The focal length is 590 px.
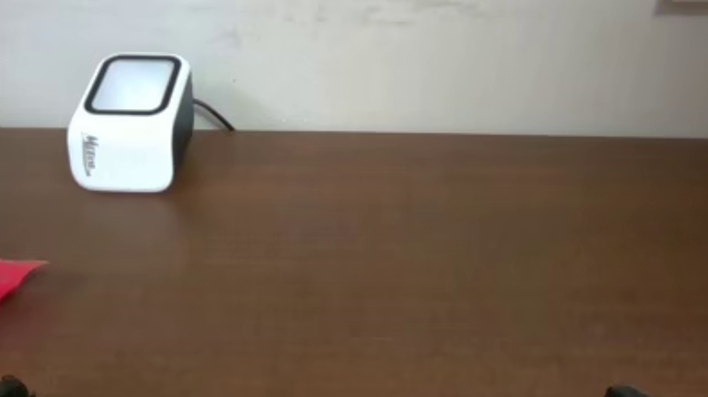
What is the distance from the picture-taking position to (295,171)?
546 mm

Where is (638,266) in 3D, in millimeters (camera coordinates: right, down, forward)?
(205, 50, 437)

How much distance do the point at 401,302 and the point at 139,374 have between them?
0.168 meters

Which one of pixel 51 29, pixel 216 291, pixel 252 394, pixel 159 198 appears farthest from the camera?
pixel 51 29

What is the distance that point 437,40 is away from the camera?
23.42 inches

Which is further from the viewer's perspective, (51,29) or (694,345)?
(51,29)

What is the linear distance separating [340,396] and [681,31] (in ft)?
1.706

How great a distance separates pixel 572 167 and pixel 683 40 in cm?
18.0

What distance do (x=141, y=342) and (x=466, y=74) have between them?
1.394ft

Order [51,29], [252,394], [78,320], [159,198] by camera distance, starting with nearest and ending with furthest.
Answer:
[252,394] < [78,320] < [159,198] < [51,29]

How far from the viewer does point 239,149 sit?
58.1 centimetres

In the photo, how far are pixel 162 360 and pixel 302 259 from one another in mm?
129

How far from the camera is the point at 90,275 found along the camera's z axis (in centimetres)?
39.3

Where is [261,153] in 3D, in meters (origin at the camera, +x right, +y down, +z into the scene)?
(-0.093, -0.045, 0.575)

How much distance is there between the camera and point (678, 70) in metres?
0.624

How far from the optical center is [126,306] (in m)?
0.367

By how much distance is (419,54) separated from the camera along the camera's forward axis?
1.973 ft

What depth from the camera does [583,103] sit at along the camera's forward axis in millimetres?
636

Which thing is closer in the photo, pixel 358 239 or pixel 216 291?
pixel 216 291

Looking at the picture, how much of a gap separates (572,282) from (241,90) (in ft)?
1.233

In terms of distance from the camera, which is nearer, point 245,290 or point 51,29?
point 245,290

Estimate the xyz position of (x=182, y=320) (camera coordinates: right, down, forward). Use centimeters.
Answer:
(-10.8, 7.6, 35.8)

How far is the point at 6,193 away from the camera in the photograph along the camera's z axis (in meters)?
0.484
